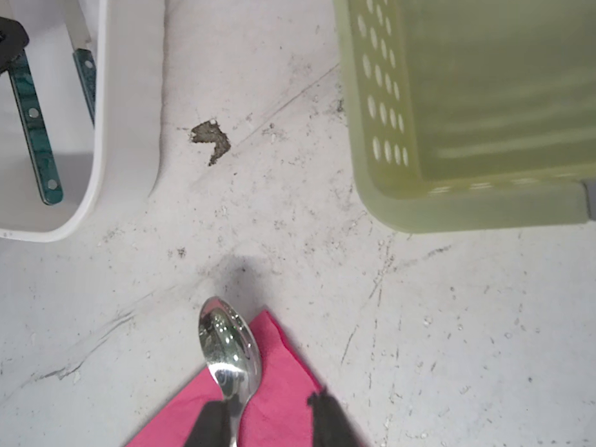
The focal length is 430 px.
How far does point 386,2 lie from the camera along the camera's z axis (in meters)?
0.20

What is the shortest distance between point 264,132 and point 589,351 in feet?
0.61

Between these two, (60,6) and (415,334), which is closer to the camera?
(415,334)

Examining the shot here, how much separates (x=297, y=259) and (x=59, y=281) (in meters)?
0.21

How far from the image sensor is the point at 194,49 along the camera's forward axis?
275mm

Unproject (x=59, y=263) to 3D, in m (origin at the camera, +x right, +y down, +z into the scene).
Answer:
(-0.190, 0.029, 0.337)

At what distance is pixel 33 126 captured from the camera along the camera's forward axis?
26.0 cm

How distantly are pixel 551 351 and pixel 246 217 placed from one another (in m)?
0.17

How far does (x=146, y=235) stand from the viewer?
29.9 cm

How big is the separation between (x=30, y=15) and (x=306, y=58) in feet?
0.80

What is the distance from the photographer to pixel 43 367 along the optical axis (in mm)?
349

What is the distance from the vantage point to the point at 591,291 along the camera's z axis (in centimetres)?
20.3

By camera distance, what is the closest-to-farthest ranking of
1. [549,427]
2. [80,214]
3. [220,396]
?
[549,427]
[80,214]
[220,396]

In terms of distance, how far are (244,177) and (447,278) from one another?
12.5 centimetres

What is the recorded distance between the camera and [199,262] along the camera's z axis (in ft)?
0.93

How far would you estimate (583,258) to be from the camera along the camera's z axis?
7.98 inches

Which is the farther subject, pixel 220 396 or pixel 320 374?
pixel 220 396

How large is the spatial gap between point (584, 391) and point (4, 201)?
1.203 feet

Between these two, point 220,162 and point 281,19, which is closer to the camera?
point 281,19

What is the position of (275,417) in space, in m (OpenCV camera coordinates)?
(-0.015, 0.102, 0.264)

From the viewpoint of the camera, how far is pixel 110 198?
0.812ft

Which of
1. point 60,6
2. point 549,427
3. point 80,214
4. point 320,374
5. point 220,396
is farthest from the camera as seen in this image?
point 60,6

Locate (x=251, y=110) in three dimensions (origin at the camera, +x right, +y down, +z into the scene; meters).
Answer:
(-0.029, -0.066, 0.261)
